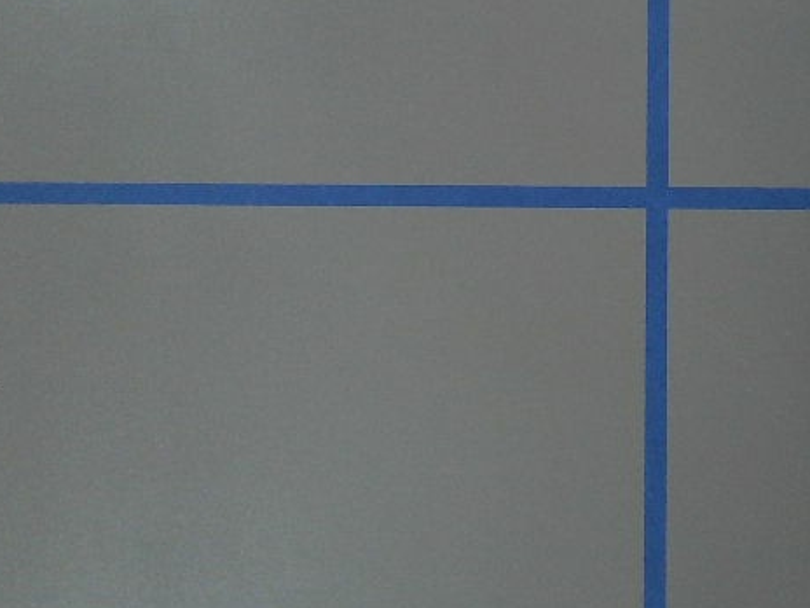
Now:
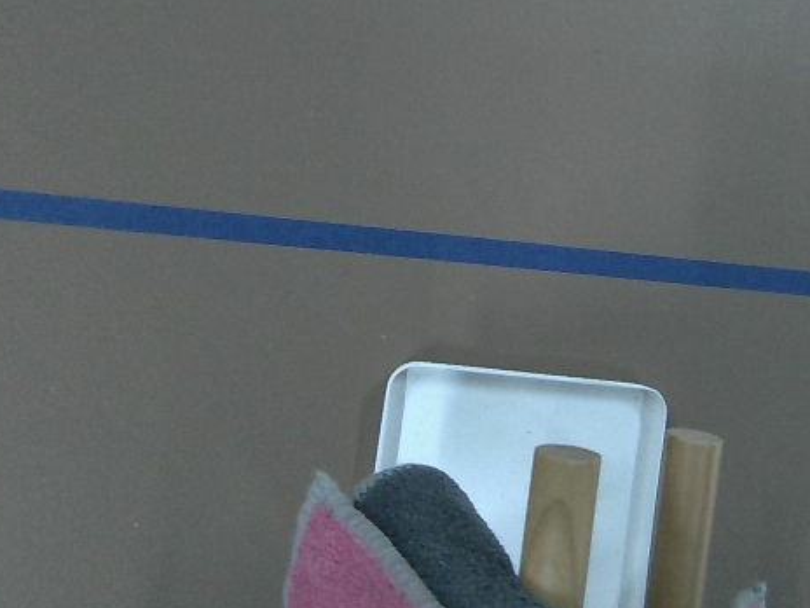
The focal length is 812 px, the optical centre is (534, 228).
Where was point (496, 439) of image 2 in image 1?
out of view
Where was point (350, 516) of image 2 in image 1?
out of view
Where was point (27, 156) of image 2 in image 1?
[748, 161]
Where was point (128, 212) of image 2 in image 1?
out of view
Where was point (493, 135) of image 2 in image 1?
out of view
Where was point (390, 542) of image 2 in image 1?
out of view
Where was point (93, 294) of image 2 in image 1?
[805, 260]
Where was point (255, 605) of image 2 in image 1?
out of view
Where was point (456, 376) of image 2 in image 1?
out of view
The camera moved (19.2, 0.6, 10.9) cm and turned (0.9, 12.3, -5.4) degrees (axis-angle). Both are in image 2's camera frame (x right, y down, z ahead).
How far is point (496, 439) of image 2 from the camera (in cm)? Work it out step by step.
Match in image 1: out of view, so can't triangulate
Depth ≈ 30.5 cm
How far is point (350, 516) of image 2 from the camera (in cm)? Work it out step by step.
Match in image 1: out of view, so can't triangulate
Depth ≈ 19.0 cm
